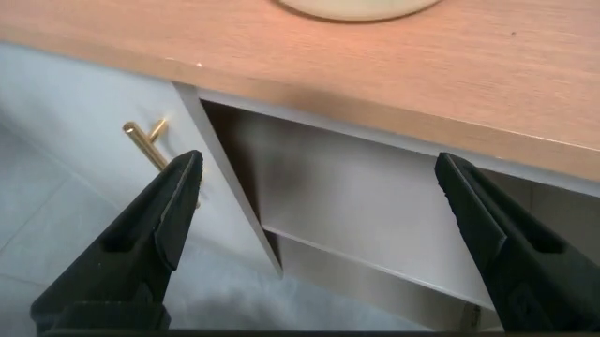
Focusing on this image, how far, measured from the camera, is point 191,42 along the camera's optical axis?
0.721 ft

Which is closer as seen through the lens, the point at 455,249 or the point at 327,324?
the point at 455,249

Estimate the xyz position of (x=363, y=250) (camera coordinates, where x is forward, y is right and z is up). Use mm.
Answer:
(505, 106, -136)

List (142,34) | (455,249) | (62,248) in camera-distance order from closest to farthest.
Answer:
(142,34) → (455,249) → (62,248)

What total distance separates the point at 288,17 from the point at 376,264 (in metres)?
0.400

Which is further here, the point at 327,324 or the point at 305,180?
the point at 327,324

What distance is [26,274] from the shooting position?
2.066 feet

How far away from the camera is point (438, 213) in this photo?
51.2 centimetres

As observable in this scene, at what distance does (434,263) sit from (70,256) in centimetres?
76.7

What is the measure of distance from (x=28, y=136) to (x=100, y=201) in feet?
0.746

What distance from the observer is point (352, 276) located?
0.816 meters

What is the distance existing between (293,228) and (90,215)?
0.505 m

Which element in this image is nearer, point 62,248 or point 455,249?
point 455,249

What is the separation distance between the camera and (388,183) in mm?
548

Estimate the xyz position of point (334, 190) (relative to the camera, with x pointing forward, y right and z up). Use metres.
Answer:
(0.558, 0.065, -0.041)

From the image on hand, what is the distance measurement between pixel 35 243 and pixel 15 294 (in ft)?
0.354

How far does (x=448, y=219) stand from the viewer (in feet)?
1.659

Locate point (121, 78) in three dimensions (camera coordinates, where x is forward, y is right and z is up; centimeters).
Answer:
(27.2, -15.7, 8.0)

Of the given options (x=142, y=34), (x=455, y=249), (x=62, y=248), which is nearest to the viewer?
(x=142, y=34)

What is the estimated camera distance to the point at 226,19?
0.229 meters

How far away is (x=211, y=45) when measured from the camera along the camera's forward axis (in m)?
0.216

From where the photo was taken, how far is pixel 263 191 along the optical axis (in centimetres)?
57.4
